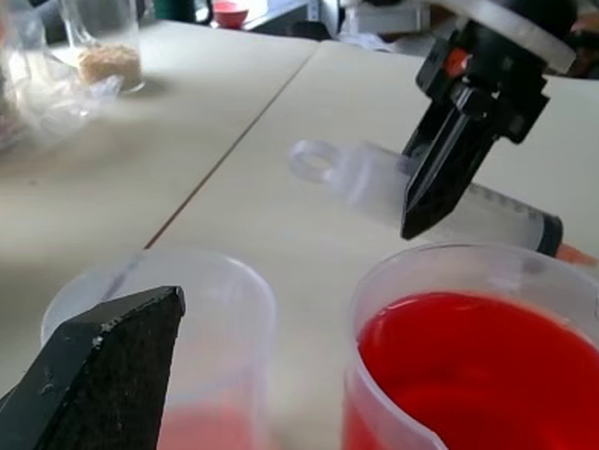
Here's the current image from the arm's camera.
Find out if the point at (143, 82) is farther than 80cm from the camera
no

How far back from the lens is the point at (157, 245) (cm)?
Roughly 36.1cm.

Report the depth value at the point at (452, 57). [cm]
Its depth is about 28.0cm.

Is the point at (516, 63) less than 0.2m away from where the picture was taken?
no

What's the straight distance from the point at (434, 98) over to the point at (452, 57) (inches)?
Just about 0.9in.

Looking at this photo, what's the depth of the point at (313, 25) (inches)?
42.5in, roughly.

